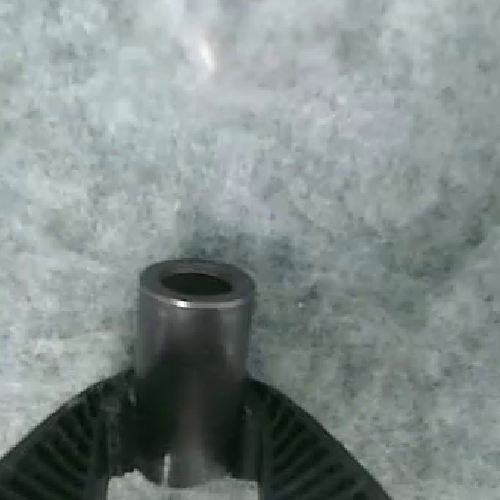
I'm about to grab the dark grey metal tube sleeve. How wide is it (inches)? 0.7
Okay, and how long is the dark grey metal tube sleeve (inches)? 1.5
